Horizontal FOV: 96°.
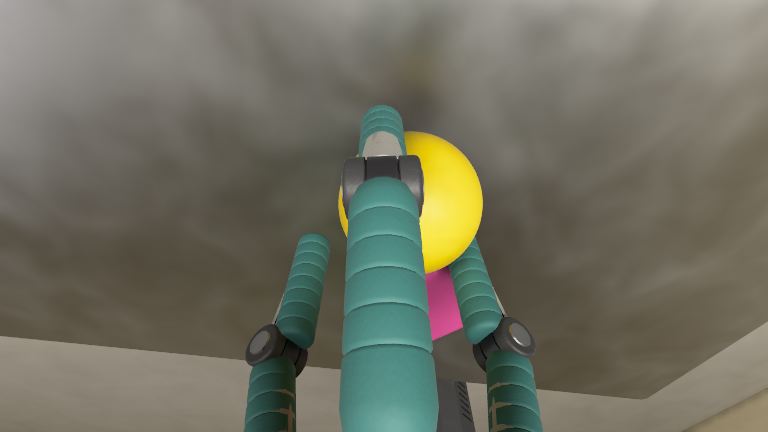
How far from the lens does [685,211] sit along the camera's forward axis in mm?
194

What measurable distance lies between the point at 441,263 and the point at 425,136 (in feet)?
0.14

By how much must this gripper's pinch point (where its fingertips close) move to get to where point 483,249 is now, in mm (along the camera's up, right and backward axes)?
(-17, 60, -78)

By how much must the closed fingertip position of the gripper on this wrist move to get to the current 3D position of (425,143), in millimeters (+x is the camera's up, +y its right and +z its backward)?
(27, 13, 18)

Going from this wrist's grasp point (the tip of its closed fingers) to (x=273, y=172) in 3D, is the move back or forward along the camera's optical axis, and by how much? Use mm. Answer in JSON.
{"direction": "forward", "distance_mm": 42}

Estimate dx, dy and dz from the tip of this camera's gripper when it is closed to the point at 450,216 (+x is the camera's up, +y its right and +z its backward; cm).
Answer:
(0.3, 2.0, 2.4)

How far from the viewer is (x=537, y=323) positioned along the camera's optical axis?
26.1 cm

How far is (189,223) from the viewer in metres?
0.20

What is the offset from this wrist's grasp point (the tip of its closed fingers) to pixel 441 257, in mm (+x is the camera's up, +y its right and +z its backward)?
(-11, 18, 17)

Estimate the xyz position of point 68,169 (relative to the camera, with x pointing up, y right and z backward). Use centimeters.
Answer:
(2.3, -15.6, -17.2)

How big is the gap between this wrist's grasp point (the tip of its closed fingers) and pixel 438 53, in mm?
72

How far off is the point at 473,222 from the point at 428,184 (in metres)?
0.02

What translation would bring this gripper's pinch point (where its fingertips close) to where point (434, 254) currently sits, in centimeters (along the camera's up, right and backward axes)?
(-0.9, 1.6, 2.0)

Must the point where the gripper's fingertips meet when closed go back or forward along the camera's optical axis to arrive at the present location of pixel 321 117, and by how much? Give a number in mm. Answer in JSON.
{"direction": "forward", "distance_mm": 24}

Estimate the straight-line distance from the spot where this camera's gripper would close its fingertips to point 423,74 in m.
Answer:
0.07

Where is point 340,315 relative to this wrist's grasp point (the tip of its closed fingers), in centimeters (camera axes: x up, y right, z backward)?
(-6.9, -3.2, -11.8)

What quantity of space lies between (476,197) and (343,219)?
4.6 centimetres

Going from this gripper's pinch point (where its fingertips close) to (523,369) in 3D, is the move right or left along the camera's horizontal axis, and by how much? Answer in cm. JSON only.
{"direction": "right", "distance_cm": 4.1}

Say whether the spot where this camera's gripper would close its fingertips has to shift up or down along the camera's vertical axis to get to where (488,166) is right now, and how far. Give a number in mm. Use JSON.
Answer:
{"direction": "up", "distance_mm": 28}

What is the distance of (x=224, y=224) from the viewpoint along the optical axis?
0.642 feet
